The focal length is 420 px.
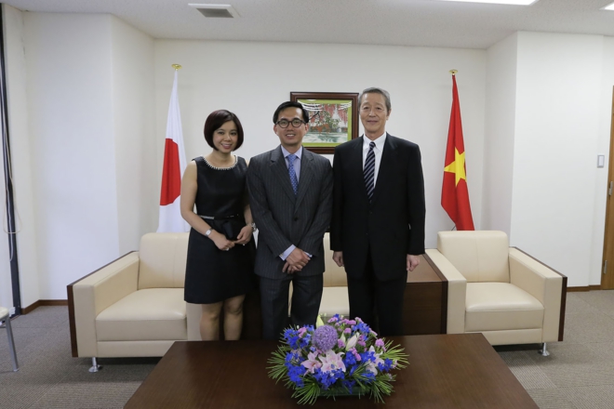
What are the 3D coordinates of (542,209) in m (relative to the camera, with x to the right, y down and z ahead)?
(2.28, 0.05, 4.08)

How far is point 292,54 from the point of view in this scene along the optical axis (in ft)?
14.2

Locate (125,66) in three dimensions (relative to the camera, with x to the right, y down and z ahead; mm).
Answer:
(-1615, -1227, 3742)

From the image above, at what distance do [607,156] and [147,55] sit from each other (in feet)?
15.3

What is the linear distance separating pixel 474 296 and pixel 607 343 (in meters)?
1.12

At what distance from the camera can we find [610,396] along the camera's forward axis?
7.93 ft

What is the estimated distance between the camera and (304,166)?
209 cm

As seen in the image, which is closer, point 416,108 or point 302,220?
point 302,220

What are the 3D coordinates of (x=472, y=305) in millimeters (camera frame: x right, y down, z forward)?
(1103, 674, 2816)

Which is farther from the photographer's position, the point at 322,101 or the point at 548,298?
the point at 322,101

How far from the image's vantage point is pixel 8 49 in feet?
11.1

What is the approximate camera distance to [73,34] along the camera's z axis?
3529mm

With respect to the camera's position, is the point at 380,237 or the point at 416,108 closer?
the point at 380,237

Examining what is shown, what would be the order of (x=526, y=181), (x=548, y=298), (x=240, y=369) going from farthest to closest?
(x=526, y=181) → (x=548, y=298) → (x=240, y=369)

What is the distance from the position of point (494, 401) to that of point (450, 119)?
10.9 ft

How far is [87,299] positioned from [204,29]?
8.59 ft

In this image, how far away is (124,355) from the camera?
2.68 meters

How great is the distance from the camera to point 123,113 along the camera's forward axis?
147 inches

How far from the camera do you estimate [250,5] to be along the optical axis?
10.8 ft

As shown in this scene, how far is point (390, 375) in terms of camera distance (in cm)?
165

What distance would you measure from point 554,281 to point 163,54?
4000 millimetres

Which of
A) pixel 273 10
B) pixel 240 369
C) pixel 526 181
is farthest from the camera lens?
pixel 526 181

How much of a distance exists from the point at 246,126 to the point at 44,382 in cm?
281
